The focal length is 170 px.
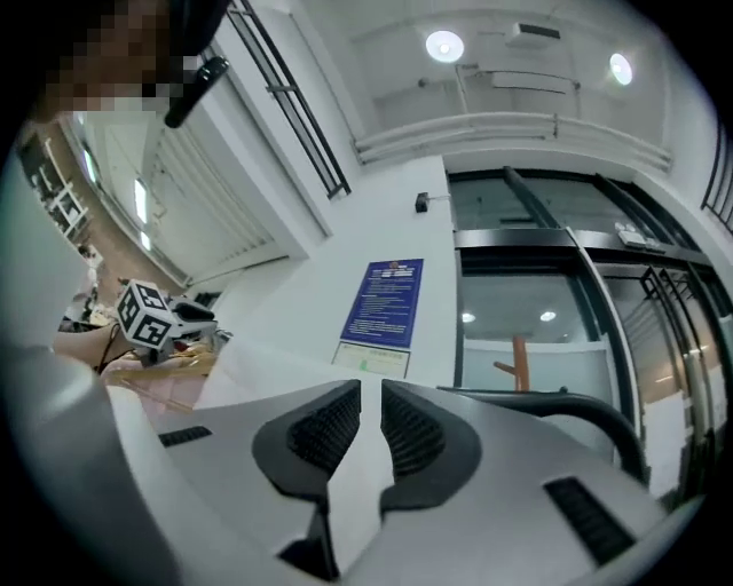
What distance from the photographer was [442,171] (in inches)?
60.74

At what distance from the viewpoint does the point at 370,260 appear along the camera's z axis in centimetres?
96.9

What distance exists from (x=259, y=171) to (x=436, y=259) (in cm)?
123.4

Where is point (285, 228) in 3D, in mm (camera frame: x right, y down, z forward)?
(-624, -486, 1134)

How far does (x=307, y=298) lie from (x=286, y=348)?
0.318 m

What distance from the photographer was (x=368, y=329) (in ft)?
2.242

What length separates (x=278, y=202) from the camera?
1.043 metres

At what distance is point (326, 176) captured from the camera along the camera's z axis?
5.714ft

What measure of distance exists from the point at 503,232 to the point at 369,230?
991mm

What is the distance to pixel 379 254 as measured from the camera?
0.969m

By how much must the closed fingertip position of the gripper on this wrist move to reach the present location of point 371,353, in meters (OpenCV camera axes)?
(0.006, 0.158, 0.507)

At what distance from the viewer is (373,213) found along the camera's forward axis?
1376mm

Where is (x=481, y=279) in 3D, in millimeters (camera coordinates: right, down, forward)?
(774, -110, 1104)

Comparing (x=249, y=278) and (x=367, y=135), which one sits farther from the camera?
(x=367, y=135)

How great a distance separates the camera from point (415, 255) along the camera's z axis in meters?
0.852

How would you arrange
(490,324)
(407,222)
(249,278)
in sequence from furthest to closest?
(249,278) → (407,222) → (490,324)

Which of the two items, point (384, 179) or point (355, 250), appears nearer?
point (355, 250)

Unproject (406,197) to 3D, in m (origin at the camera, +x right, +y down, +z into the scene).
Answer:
(0.293, -0.845, 1.363)

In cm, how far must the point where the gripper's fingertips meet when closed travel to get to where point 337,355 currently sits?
59.9

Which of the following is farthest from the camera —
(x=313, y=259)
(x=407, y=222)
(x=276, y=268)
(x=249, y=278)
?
(x=249, y=278)

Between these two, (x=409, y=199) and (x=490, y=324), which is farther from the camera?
(x=409, y=199)

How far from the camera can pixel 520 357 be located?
32.1 centimetres

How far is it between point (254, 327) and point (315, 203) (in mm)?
1026

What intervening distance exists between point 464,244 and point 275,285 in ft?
4.795

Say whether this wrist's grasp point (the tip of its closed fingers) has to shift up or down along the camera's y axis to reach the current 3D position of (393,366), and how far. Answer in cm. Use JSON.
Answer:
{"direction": "down", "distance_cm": 18.7}

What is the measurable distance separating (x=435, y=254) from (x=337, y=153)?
92.00 inches

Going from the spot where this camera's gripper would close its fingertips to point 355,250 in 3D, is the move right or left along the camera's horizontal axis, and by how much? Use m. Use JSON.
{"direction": "left", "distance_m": 0.100}
